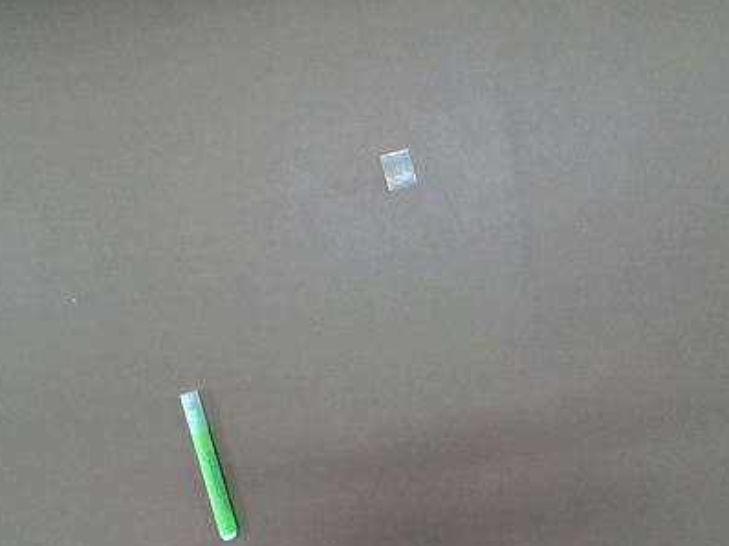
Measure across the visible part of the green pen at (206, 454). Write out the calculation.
Real size ~ 13.4 cm
Endpoints: (189, 391), (231, 539)
Size in pixels = sqrt((231 - 189)**2 + (539 - 391)**2) = 154 px
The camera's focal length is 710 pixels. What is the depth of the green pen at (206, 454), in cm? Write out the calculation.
Depth = focal length * real size / size in pixels = 710 * 13.4 / 154 = 61.8 cm
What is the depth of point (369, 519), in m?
0.60
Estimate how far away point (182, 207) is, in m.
0.60
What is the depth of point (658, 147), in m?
0.56
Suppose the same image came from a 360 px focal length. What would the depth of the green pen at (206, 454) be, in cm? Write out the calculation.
Depth = focal length * real size / size in pixels = 360 * 13.4 / 154 = 31.3 cm
